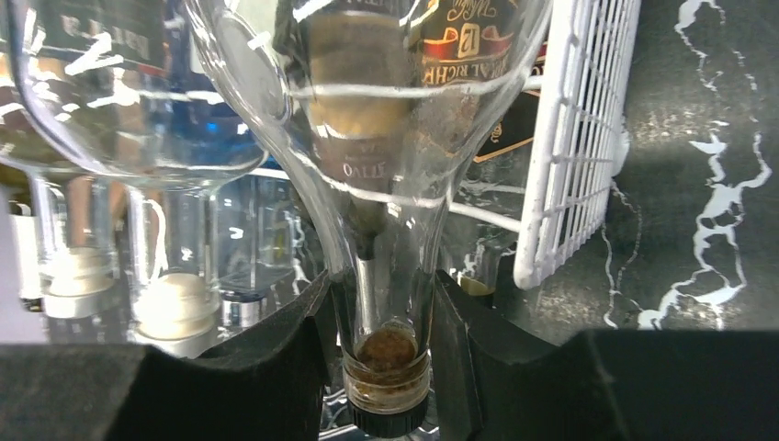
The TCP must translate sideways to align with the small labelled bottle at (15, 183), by 233 millimetres to the left.
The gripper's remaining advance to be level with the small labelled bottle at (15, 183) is 101 millimetres.
